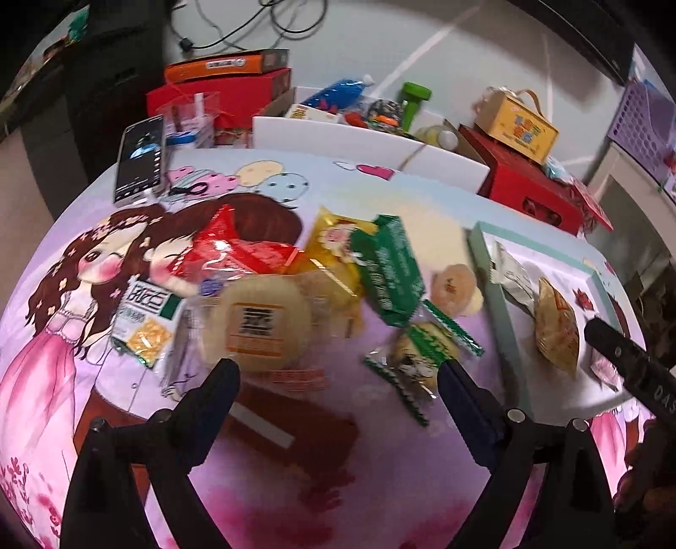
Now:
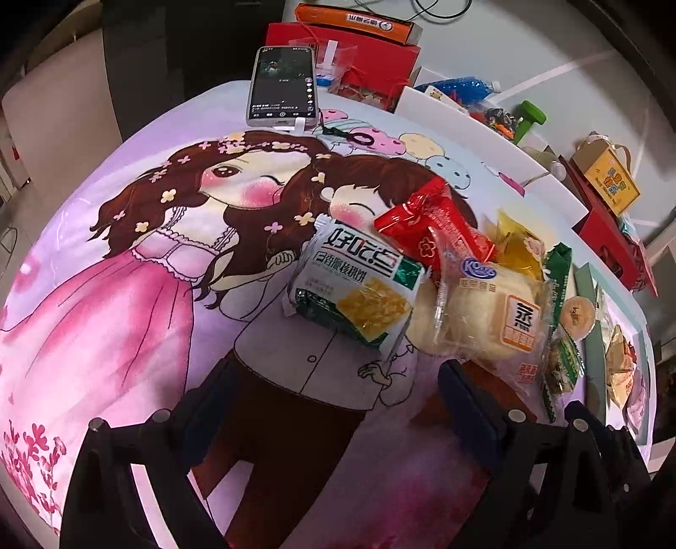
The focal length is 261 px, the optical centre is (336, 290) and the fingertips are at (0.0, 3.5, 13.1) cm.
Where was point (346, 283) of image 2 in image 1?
[134, 325]
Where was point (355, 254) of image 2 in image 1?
[139, 302]
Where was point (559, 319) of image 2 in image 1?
[417, 301]
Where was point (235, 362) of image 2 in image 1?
[95, 394]
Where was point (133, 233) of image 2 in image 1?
[47, 316]
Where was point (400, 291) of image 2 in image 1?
[163, 323]
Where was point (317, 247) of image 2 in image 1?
[123, 303]
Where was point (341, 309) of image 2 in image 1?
[131, 346]
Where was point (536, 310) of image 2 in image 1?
[279, 309]
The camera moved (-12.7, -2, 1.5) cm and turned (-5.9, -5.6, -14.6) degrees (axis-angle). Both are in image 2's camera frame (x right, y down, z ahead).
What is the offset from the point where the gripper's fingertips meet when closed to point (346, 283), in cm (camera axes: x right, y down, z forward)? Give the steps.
Same point in image 1: (134, 325)
Lens distortion: too large to triangulate
Depth ≈ 13.1 cm
Right of the camera = (x − centre x) × depth ÷ focal length = (346 − 336) × 13.1 ÷ 261 = 0.5 cm
Down from the camera = (y − centre y) × depth ÷ focal length = (283 − 290) × 13.1 ÷ 261 = -0.4 cm
From the fingertips = (right, down, depth) − fingertips = (0.5, -0.4, 13.1) − (0.0, 3.5, 13.1) = (0.5, -3.9, 0.0) cm
Would closing now pinch that exact spot? no
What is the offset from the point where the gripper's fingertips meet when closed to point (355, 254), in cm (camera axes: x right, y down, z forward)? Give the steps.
Same point in image 1: (139, 302)
Lens distortion: too large to triangulate
Depth ≈ 13.7 cm
Right of the camera = (x − centre x) × depth ÷ focal length = (355 − 336) × 13.7 ÷ 261 = 1.0 cm
Down from the camera = (y − centre y) × depth ÷ focal length = (254 − 290) × 13.7 ÷ 261 = -1.9 cm
From the fingertips = (right, down, depth) − fingertips = (1.0, -1.9, 13.7) − (0.0, 3.5, 13.1) = (1.0, -5.4, 0.6) cm
Would closing now pinch that exact spot? no
